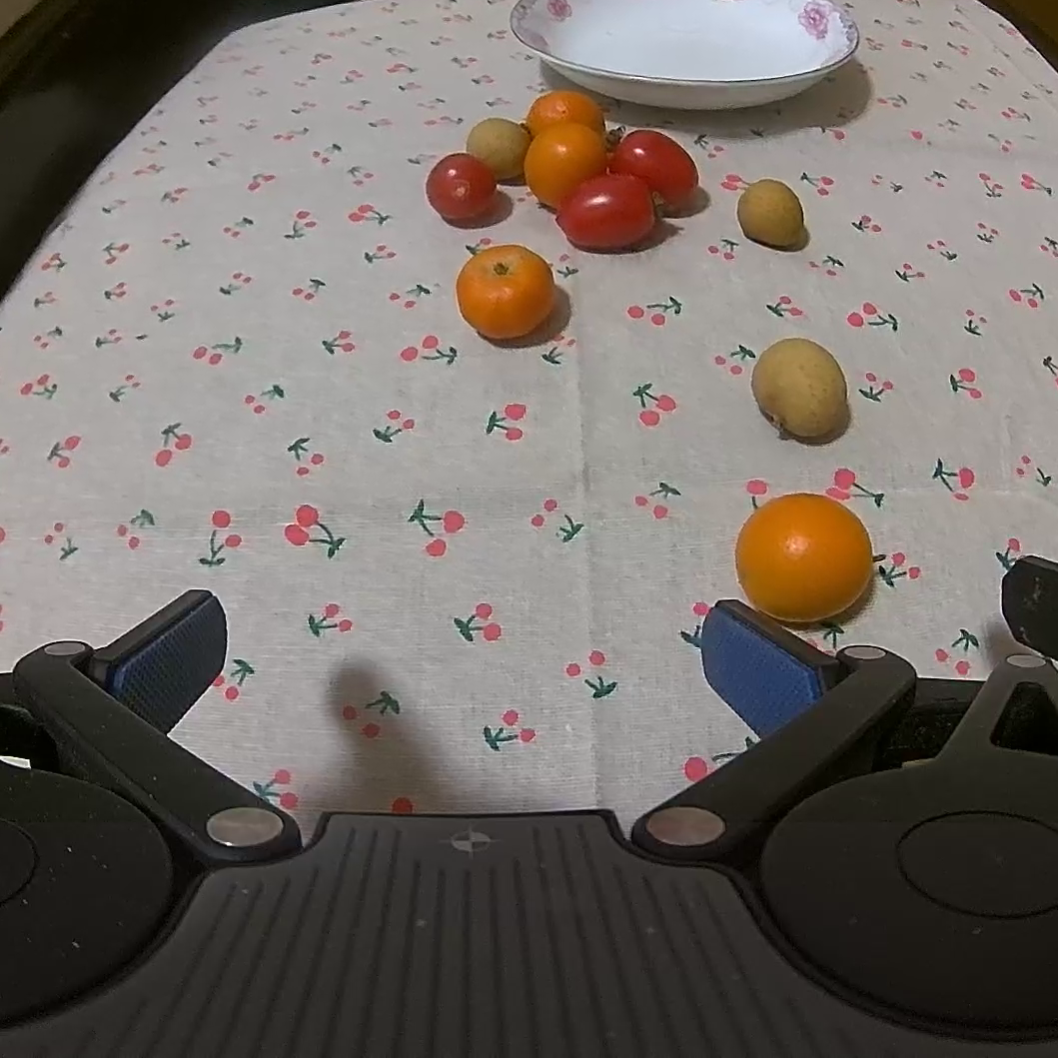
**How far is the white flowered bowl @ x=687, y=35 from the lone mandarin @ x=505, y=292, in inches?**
About 10.1 inches.

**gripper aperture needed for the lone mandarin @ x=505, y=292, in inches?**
About 1.3 inches.

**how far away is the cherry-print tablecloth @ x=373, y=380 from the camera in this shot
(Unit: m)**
I'd estimate 0.252 metres.

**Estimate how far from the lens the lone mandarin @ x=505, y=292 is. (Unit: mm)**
241 millimetres, roughly.

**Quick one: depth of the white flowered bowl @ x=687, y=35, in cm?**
37.6 centimetres, roughly.

